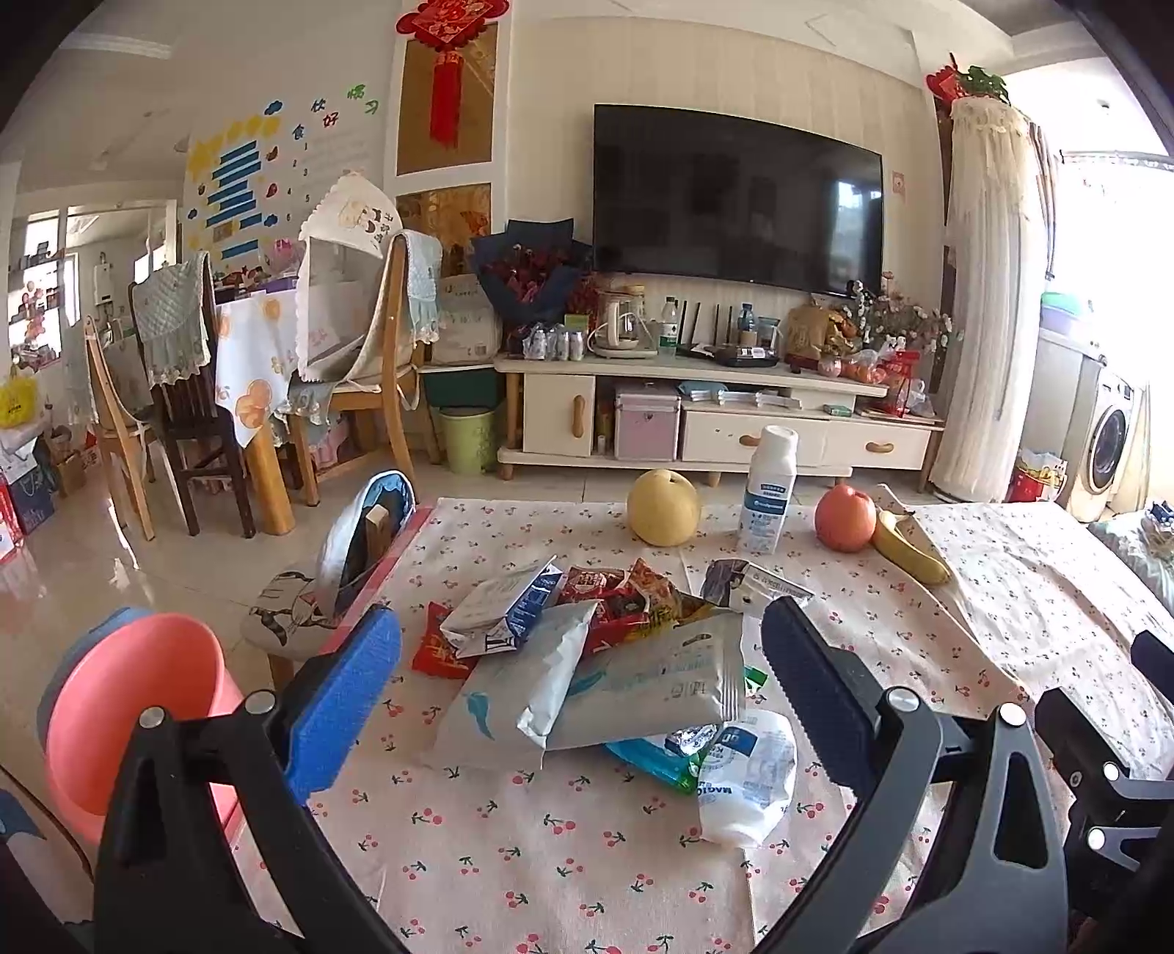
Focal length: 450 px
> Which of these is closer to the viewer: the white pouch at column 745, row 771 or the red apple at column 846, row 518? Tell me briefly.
The white pouch, it seems.
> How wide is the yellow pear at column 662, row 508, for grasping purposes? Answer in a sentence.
My estimate is 7.9 cm.
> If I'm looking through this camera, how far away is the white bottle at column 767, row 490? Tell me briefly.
Maybe 43.5 cm.
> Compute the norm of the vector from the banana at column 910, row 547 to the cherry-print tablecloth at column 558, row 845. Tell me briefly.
Roughly 45.9 cm.
